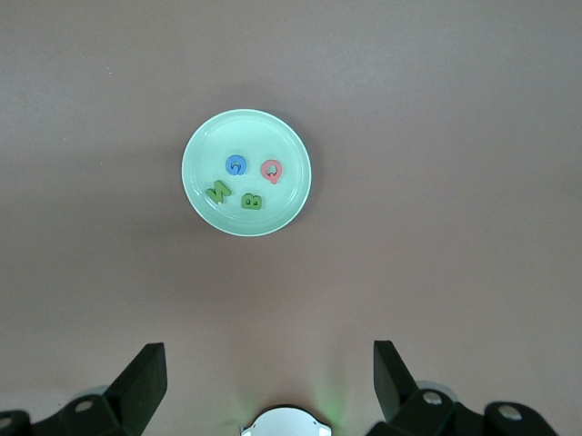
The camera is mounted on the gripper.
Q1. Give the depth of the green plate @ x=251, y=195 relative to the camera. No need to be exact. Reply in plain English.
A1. The green plate @ x=251, y=195 has a depth from the camera of 0.57 metres.

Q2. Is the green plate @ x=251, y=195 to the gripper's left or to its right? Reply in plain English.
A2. From the hand's current position, the green plate @ x=251, y=195 is to the left.

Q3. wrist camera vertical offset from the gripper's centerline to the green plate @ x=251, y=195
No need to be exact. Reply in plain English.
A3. Seen from the wrist camera, the green plate @ x=251, y=195 sits off the gripper axis vertically, at 0.05 metres up.

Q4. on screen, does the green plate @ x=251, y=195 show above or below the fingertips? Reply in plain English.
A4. In the image, the green plate @ x=251, y=195 is above the fingertips.

